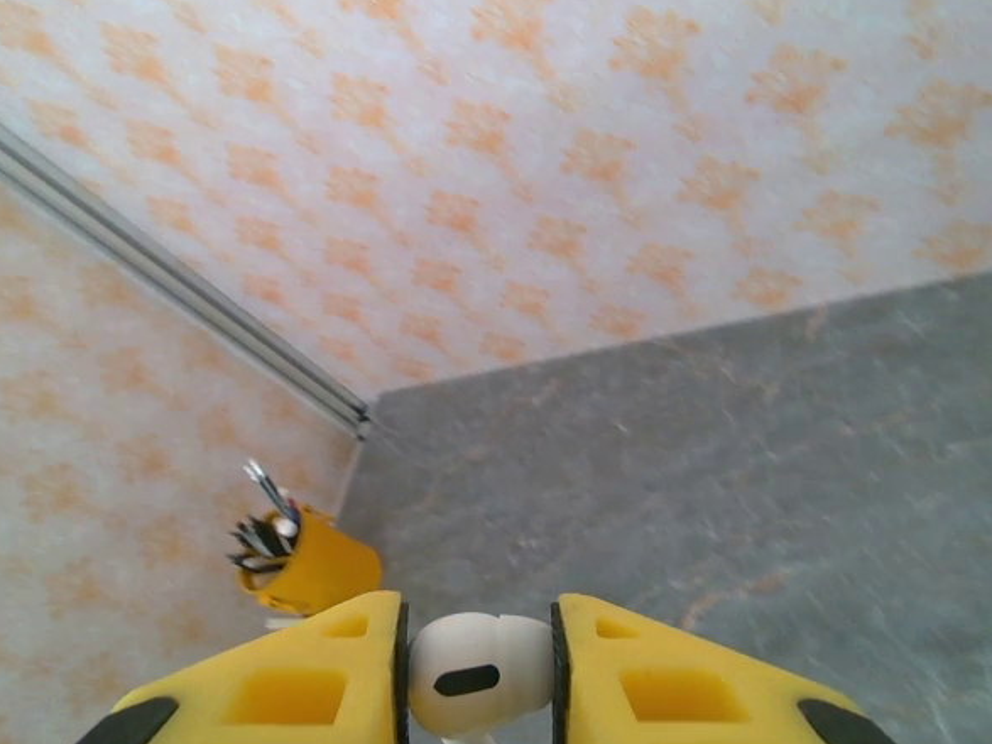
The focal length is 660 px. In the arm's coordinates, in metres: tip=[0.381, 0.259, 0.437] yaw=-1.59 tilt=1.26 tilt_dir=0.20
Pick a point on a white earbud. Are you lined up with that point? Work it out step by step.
White earbud: at (475, 663)
Where the gripper would land if it went straight down: (487, 626)
Gap right in the picture ≈ -0.001 m
Gap up in the picture ≈ -0.005 m
Picture right, in the arm's axes = (cos(yaw), sin(yaw)) = (cos(-1.59), sin(-1.59)) = (-0.019, -1.000)
Picture up, in the arm's axes = (-sin(yaw), cos(yaw)) = (1.000, -0.019)
Move = gap right * picture right + gap up * picture up = -0.001 * (-0.019, -1.000) + (-0.005) * (1.000, -0.019) = (-0.005, 0.001) m
Target = tip + move = (0.381, 0.259) + (-0.005, 0.001) = (0.376, 0.260) m
Length of the move = sqrt((-0.005)^2 + 0.001^2) = 0.005 m
Lined up (within 0.02 m)? 0.005 < 0.02, so yes
